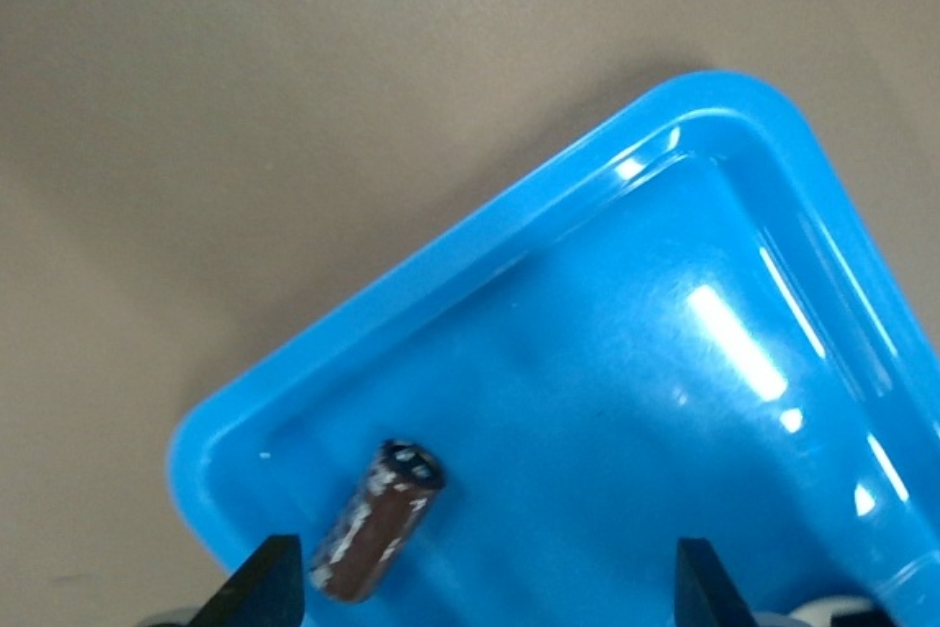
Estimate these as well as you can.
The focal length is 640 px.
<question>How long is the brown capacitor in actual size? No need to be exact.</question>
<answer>0.07 metres</answer>
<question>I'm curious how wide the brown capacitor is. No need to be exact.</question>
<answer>0.03 metres</answer>
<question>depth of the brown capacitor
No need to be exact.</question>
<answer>0.24 metres</answer>
